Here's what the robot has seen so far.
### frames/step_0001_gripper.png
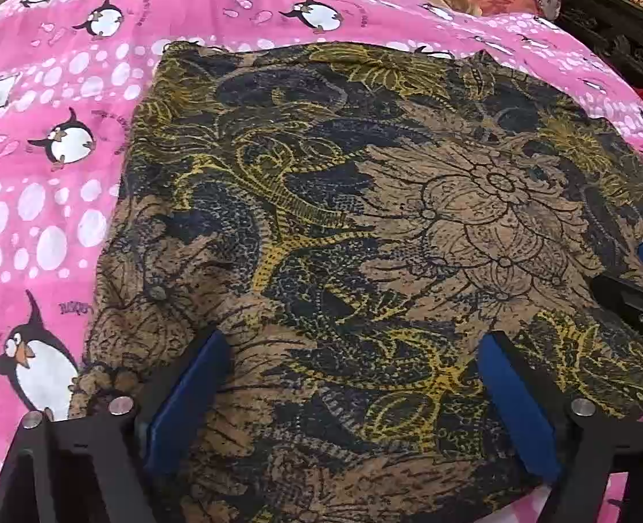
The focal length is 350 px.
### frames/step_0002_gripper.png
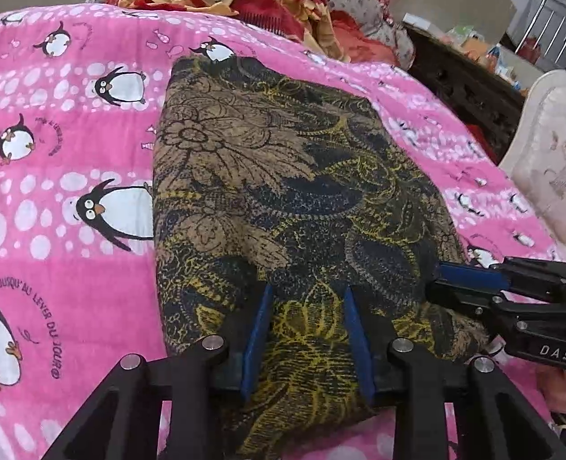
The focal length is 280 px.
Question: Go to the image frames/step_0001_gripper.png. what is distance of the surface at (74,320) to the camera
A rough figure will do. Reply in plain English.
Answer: Approximately 0.11 m.

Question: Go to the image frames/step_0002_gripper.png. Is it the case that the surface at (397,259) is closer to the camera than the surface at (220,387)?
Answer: no

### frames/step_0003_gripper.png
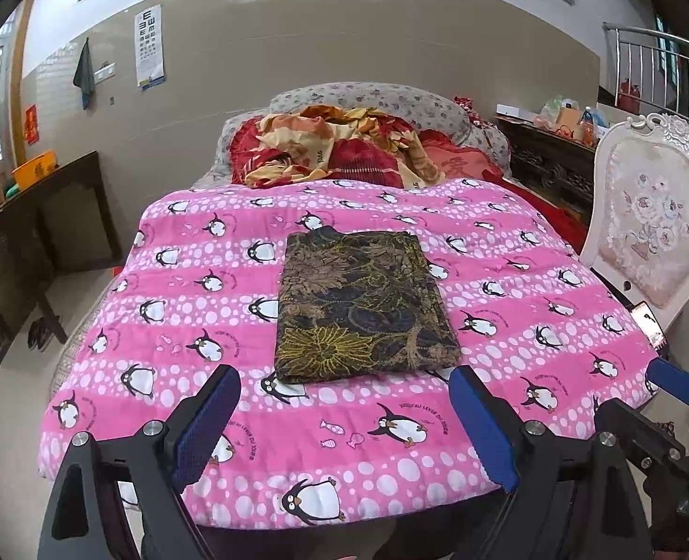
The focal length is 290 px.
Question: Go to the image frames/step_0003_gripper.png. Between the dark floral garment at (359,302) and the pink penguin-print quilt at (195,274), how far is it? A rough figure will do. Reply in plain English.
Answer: Looks like 0.29 m.

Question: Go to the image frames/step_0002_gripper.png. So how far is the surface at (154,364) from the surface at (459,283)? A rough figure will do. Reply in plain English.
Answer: Around 0.16 m, point to point.

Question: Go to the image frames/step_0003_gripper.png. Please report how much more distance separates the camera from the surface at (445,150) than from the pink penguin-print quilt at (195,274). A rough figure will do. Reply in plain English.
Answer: 0.62 m farther.

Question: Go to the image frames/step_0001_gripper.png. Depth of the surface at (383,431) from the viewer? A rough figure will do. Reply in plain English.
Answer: 0.09 m from the camera.

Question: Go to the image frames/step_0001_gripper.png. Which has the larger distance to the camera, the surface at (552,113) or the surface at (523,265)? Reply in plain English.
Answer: The surface at (552,113) is deeper.

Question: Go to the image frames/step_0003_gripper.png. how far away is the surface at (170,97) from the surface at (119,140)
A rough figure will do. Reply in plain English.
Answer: Straight line: 0.42 m.

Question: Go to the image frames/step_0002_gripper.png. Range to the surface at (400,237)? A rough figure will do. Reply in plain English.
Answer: About 0.15 m.

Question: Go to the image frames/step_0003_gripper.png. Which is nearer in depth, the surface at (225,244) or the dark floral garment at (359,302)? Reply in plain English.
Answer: the dark floral garment at (359,302)

